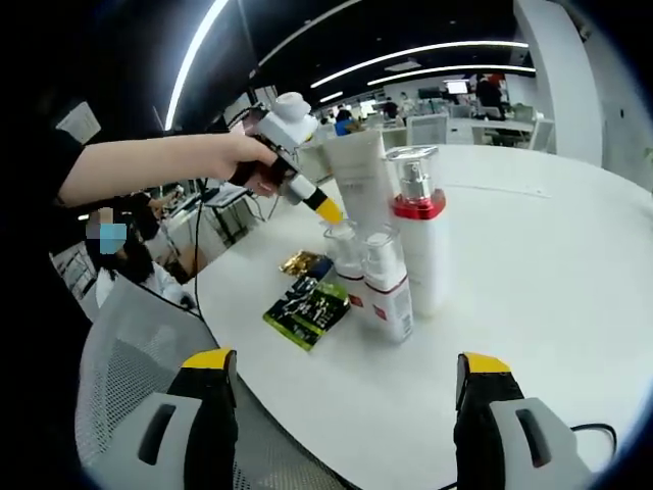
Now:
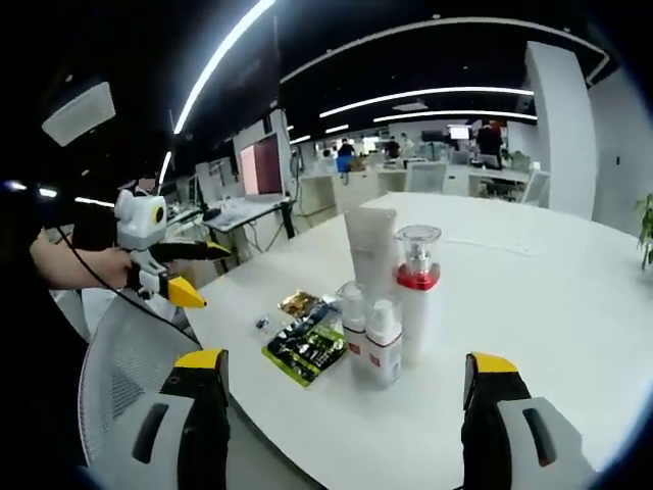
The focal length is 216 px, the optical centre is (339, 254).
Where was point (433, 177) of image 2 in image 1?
[434, 130]
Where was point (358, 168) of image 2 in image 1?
[357, 130]
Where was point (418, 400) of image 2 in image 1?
[436, 358]
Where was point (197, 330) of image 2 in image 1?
[202, 308]
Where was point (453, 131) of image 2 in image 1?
[450, 86]
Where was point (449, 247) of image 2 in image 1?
[455, 190]
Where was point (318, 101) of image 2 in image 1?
[307, 72]
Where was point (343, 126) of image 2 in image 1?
[337, 93]
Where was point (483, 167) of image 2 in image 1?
[485, 119]
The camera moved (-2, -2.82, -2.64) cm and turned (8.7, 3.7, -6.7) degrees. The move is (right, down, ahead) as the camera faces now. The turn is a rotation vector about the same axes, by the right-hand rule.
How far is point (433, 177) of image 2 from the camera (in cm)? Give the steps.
Match in image 1: (434, 130)
Lens distortion: too large to triangulate
Estimated depth ≈ 174.4 cm
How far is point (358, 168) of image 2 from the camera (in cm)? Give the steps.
Match in image 1: (357, 130)
Lens distortion: too large to triangulate
Estimated depth ≈ 291.0 cm
